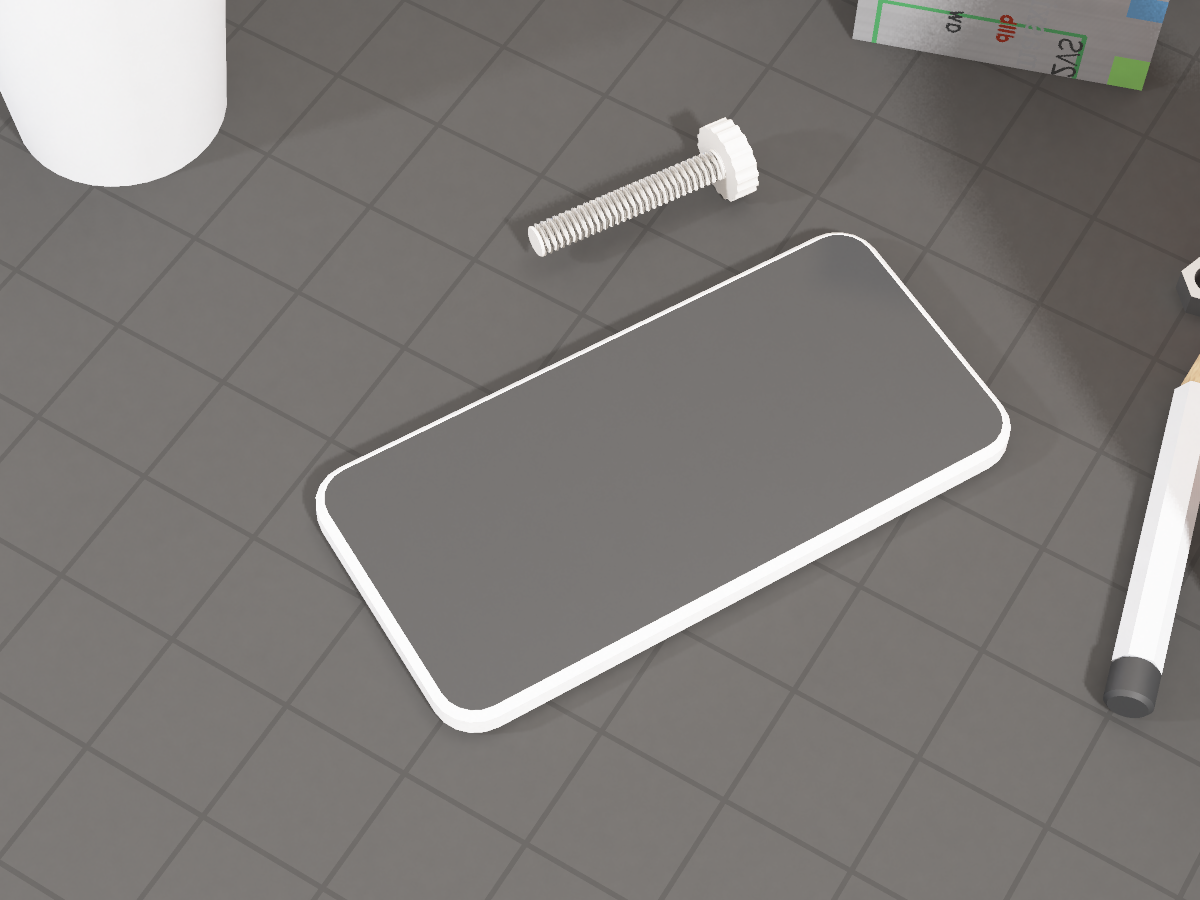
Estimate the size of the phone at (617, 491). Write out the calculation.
Real size ≈ 14.7 cm
Opposite edges: (377, 619), (936, 324)
Size in pixels = √((936 - 377)² + (619 - 324)²) = 632 px
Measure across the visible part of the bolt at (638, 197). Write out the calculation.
Real size ≈ 5.7 cm
Opposite edges: (531, 243), (751, 149)
Size in pixels = √((751 - 531)² + (243 - 149)²) = 239 px
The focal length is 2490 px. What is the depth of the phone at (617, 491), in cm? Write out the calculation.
Distance from the camera = focal length · real size / size in pixels = 2490 · 14.7 / 632 = 57.9 cm
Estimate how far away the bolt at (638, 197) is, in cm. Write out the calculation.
Distance from the camera = focal length · real size / size in pixels = 2490 · 5.7 / 239 = 59.4 cm
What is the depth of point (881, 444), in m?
0.56
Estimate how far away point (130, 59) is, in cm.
55.8
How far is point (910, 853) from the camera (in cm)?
51.2
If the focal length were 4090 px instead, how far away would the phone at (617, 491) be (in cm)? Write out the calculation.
Distance from the camera = focal length · real size / size in pixels = 4090 · 14.7 / 632 = 95.1 cm
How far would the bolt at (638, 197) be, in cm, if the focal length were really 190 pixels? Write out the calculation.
Distance from the camera = focal length · real size / size in pixels = 190 · 5.7 / 239 = 4.5 cm
